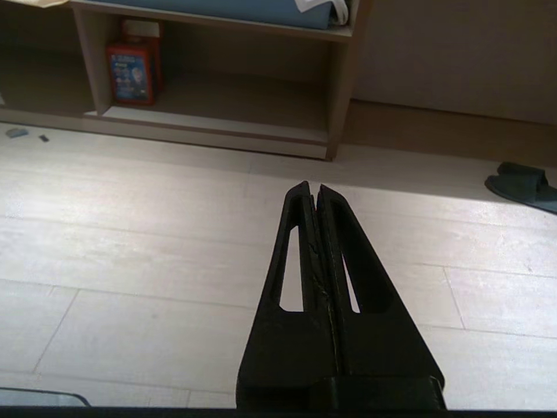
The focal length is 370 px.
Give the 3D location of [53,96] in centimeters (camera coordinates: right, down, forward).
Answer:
(-80.1, -40.2, 134.1)

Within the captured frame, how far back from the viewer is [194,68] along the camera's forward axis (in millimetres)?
1617

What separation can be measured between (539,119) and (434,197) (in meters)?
0.927

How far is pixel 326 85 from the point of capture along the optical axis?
150.1 centimetres

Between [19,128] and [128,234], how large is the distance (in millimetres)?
674

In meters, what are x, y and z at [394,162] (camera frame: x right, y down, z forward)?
(0.430, -0.170, 1.370)

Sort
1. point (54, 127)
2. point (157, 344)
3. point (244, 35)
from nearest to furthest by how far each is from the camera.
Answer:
point (157, 344) < point (54, 127) < point (244, 35)

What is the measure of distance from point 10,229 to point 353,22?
1.074 metres

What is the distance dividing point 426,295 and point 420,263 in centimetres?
10.9

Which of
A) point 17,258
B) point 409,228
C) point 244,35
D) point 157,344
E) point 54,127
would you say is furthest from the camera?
point 244,35

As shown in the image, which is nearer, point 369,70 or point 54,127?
point 54,127

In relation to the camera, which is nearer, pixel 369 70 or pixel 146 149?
pixel 146 149

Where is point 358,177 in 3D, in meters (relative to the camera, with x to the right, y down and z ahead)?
(0.277, -0.107, 1.281)

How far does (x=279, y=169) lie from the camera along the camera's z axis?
1.270 m

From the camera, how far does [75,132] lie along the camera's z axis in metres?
1.314

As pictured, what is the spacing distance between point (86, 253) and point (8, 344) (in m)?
0.250

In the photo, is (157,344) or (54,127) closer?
(157,344)

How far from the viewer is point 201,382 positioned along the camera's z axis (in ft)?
2.363

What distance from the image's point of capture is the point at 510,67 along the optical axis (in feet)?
5.188

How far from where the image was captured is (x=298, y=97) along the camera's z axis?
152.0 centimetres

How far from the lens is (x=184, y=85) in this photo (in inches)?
58.81

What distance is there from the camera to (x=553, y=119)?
1.714 metres

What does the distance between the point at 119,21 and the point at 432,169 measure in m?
1.222
